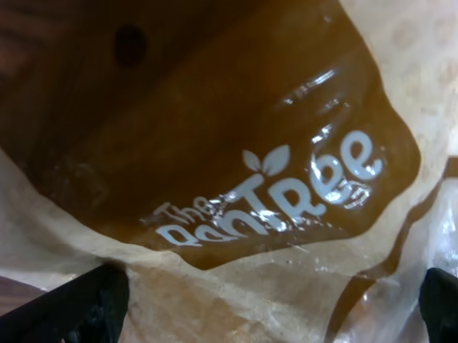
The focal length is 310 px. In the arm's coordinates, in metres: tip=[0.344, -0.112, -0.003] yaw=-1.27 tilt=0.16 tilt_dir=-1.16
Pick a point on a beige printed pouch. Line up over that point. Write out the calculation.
Beige printed pouch: pixel (252, 147)
Where the gripper would land: (265, 279)
Error right in the image ~ -0.003 m
Error up in the image ~ 0.043 m
Image right, in the arm's axes = (cos(yaw), sin(yaw)) = (cos(-1.27), sin(-1.27)) = (0.296, -0.955)
Image up, in the arm's axes = (-sin(yaw), cos(yaw)) = (0.955, 0.296)
Move = error right * image right + error up * image up = -0.003 * (0.296, -0.955) + 0.043 * (0.955, 0.296) = (0.040, 0.016) m
Goal = tip + move = (0.344, -0.112) + (0.040, 0.016) = (0.384, -0.096) m
Length of the move = sqrt(0.040**2 + 0.016**2) = 0.043 m
Lined up to begin with (within 0.02 m)? 0.043 >= 0.02, so no
